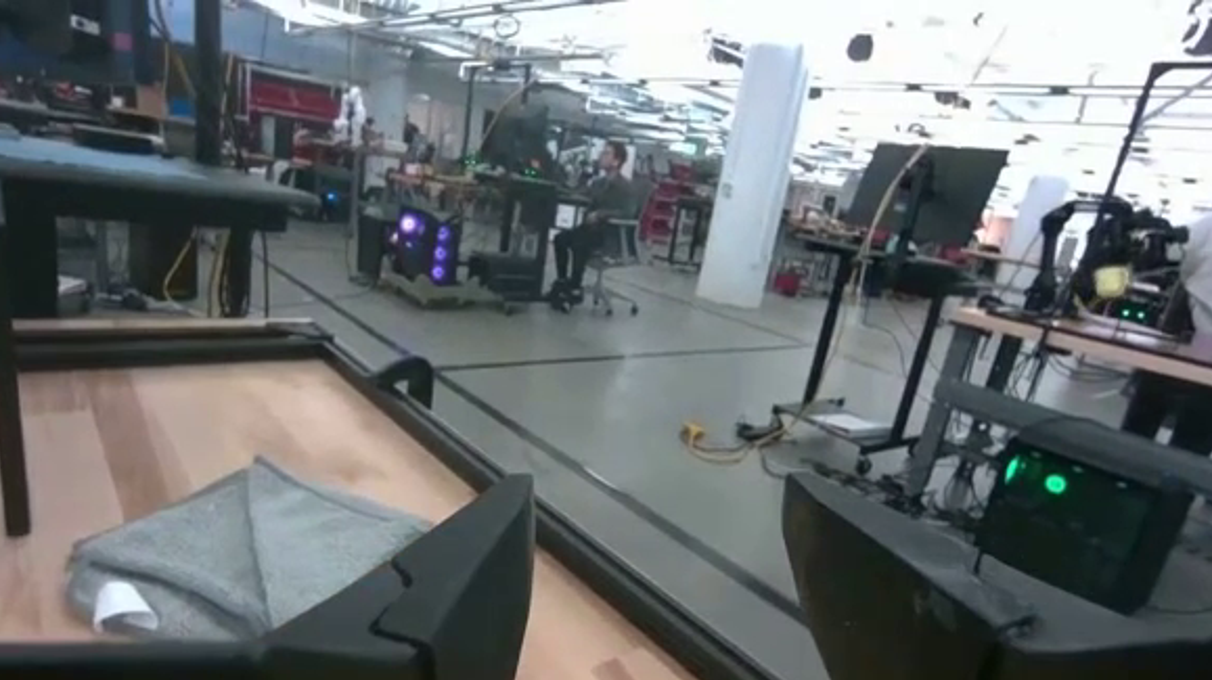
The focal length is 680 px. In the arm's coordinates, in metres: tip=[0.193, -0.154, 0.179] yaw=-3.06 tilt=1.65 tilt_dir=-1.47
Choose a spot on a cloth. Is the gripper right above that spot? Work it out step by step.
Cloth: at (241, 555)
Spot straight below the gripper: below the picture
Offset right in the picture ~ -0.175 m
Offset up in the picture ~ 0.246 m
Picture right, in the arm's axes = (cos(yaw), sin(yaw)) = (cos(-3.06), sin(-3.06)) = (-0.997, -0.082)
Picture up, in the arm's axes = (-sin(yaw), cos(yaw)) = (0.082, -0.997)
Move = offset right * picture right + offset up * picture up = -0.175 * (-0.997, -0.082) + 0.246 * (0.082, -0.997) = (0.195, -0.231) m
Goal = tip + move = (0.193, -0.154) + (0.195, -0.231) = (0.388, -0.385) m
Distance to move = sqrt(0.195**2 + (-0.231)**2) = 0.302 m
Lined up (within 0.02 m)? 0.302 >= 0.02, so no
